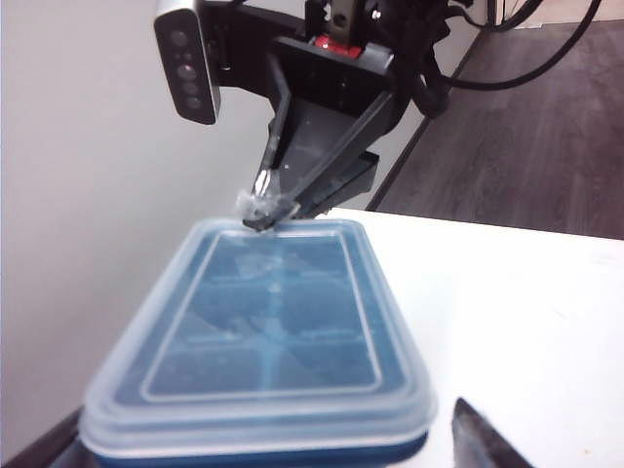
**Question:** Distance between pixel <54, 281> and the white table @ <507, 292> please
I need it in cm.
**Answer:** 65.6cm

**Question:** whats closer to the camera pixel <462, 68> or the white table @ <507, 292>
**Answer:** the white table @ <507, 292>

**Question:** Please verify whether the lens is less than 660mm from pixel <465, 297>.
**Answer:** yep

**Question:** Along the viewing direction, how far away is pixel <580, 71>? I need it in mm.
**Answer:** 2312mm

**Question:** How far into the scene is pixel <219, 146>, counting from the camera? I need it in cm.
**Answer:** 97.7cm

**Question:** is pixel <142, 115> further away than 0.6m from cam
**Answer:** yep

